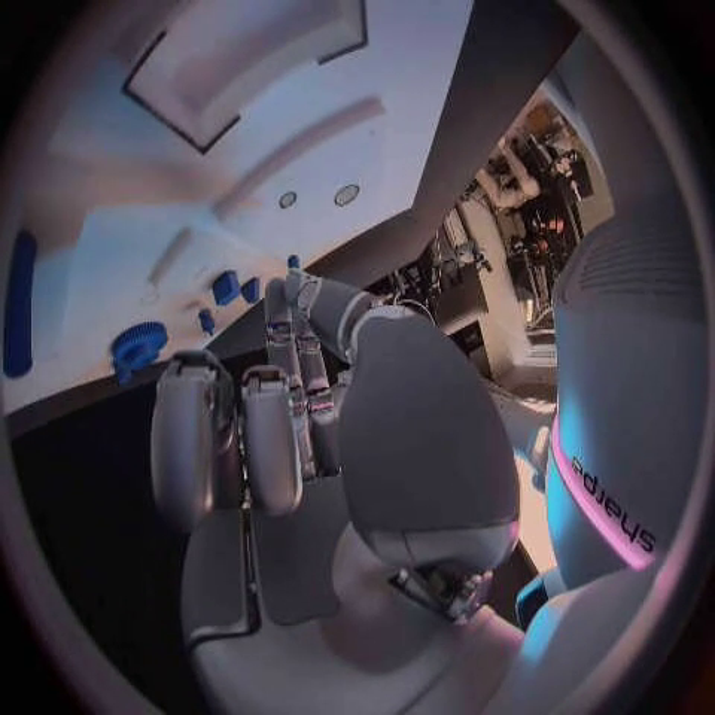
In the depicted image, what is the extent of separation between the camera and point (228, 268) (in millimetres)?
146

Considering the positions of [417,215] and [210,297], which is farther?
[417,215]

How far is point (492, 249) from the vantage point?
2423 mm

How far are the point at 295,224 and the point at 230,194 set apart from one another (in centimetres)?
6.6

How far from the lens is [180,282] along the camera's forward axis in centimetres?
11.9

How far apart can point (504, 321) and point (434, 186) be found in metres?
3.469

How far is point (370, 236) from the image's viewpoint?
271mm

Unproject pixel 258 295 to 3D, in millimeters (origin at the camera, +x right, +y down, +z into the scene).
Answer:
(-99, -52, 195)

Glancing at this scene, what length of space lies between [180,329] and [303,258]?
0.537ft

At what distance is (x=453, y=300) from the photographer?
4.653 feet

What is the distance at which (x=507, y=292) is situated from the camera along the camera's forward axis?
2.582 metres

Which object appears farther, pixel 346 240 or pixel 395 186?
pixel 346 240

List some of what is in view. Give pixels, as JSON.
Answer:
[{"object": "small blue peg", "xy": [292, 264]}]

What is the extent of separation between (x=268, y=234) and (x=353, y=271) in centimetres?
28.4

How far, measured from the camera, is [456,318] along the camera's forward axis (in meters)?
1.411

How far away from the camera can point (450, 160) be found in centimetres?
15.7

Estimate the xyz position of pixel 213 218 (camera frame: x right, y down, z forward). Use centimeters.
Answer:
(-8.5, -6.8, 9.4)

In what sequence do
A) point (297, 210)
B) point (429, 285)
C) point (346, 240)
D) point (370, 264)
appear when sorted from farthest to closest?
point (429, 285) > point (370, 264) > point (346, 240) > point (297, 210)
